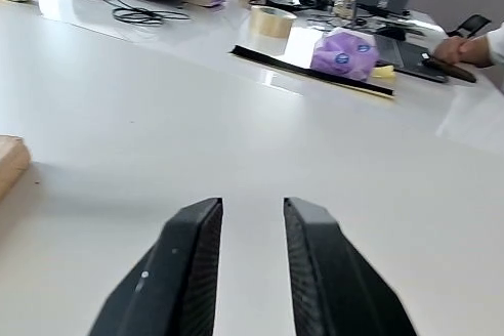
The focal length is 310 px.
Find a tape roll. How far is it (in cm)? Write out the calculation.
Position in the image: (271, 23)
Edges: (250, 17), (291, 26)
Span in the image = sqrt((291 - 250)^2 + (26 - 17)^2) = 42 px
Actual span ≈ 10.2 cm
Distance from the camera = focal length * actual span / span in the image = 310 * 10.2 / 42 = 75.3 cm
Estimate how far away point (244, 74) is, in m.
0.540
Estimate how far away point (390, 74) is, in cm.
74.2
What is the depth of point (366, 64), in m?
0.626
